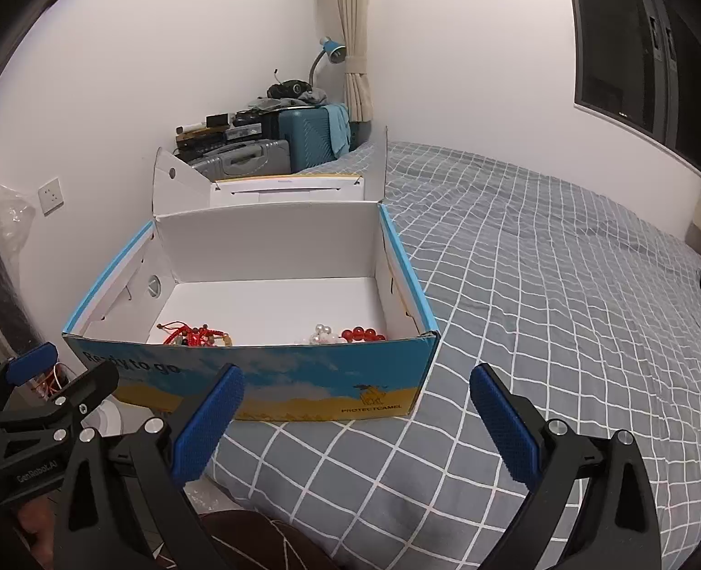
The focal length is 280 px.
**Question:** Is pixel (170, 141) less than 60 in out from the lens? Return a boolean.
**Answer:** true

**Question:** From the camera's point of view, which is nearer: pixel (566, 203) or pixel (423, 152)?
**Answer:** pixel (566, 203)

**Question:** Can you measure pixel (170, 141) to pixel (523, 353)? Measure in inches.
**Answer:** 46.2

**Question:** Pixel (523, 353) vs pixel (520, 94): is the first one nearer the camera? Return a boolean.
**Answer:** true

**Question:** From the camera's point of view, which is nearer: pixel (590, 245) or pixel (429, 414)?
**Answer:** pixel (429, 414)

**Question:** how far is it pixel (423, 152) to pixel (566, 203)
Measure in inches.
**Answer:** 25.1

